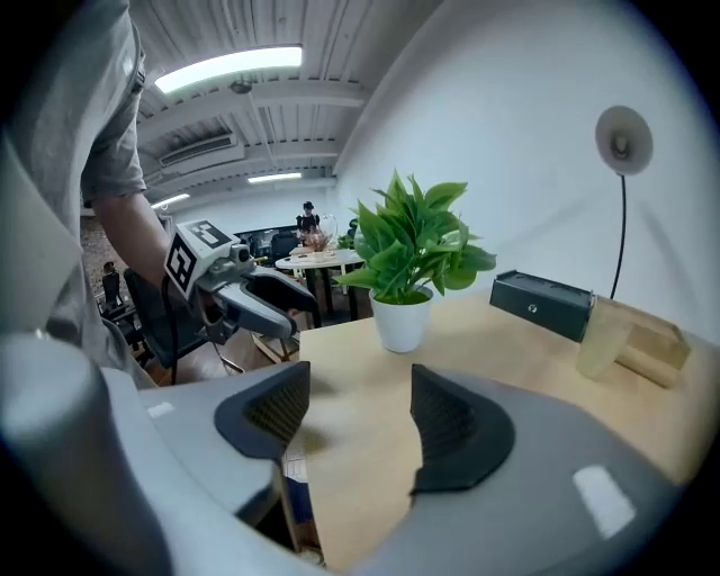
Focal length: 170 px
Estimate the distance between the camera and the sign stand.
I can't answer that: there isn't a sign stand in the photo.

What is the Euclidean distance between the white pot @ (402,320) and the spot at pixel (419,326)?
The distance is about 1.3 inches.

